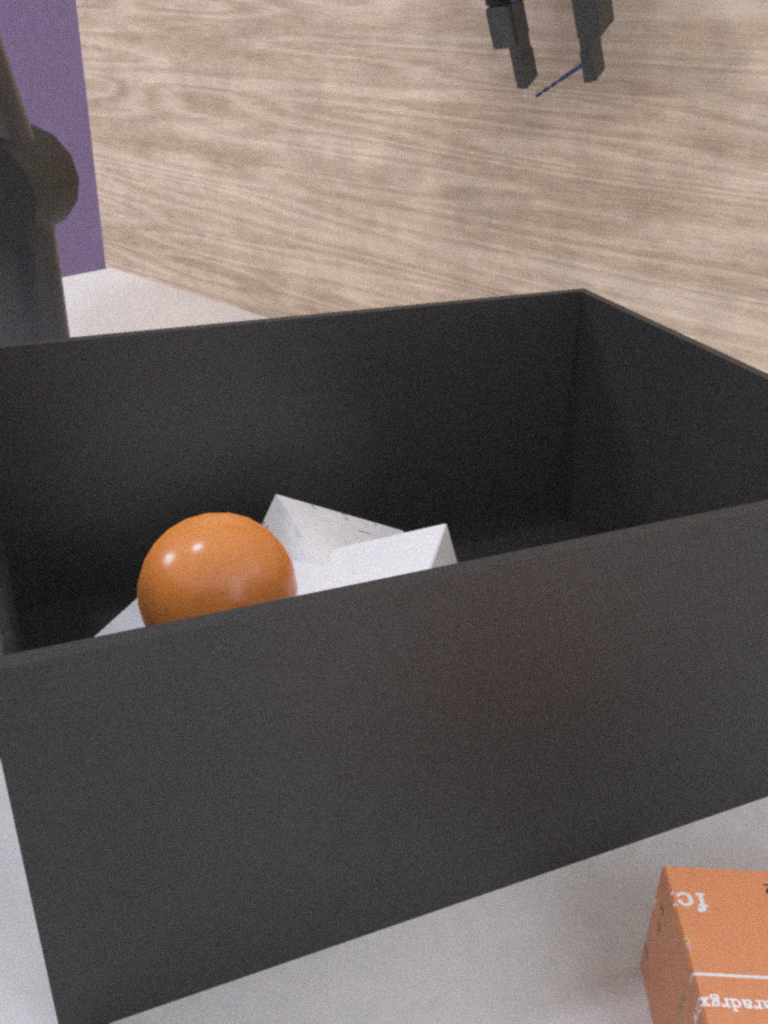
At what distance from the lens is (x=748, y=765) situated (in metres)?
0.45

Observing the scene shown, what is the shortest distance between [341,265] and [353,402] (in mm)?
461

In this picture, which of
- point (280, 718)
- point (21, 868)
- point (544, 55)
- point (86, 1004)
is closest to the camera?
point (280, 718)

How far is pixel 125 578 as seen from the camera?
24.09 inches

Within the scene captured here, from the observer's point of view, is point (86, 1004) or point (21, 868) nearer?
point (86, 1004)

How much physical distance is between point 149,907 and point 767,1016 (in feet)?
0.69

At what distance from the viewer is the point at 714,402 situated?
0.55m

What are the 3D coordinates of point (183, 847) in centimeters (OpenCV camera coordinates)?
(-7.0, 11.7, 33.5)

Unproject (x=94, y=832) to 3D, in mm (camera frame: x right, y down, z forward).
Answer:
(-96, 106, 316)

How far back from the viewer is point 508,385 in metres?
0.66

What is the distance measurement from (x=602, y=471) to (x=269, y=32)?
0.63m

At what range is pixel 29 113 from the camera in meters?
3.13

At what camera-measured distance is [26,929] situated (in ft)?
1.30

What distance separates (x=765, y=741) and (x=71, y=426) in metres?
0.41

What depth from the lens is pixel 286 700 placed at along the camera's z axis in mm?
323

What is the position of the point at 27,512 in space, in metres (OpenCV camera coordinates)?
(-0.211, 0.000, 0.566)

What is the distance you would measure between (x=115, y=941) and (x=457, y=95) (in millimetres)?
764

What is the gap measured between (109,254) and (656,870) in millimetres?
1144

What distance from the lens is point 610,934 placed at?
15.77 inches

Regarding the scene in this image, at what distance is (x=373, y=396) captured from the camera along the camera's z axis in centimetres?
62.3

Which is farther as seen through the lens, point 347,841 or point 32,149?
point 32,149

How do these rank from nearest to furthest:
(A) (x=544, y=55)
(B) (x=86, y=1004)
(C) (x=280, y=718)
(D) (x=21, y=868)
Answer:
1. (C) (x=280, y=718)
2. (B) (x=86, y=1004)
3. (D) (x=21, y=868)
4. (A) (x=544, y=55)

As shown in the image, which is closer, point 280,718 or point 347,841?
point 280,718
